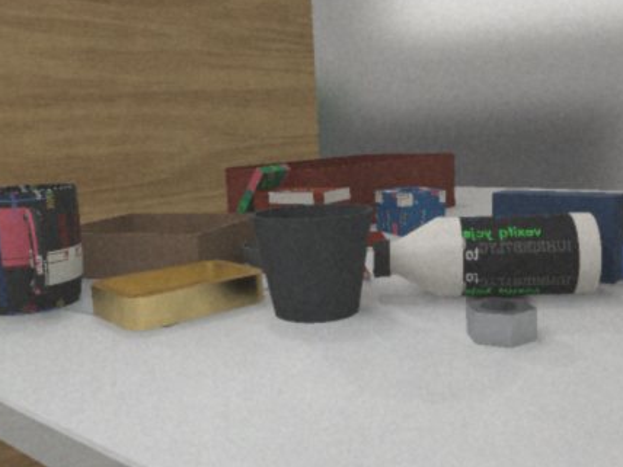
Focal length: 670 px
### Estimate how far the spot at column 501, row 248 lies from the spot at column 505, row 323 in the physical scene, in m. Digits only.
0.104

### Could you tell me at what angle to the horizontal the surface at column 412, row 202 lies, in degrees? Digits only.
90

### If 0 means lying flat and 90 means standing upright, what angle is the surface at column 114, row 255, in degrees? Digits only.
90

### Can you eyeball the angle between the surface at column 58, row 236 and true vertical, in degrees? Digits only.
2

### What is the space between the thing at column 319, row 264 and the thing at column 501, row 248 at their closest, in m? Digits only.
0.012

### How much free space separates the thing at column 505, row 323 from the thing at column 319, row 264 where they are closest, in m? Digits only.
0.084

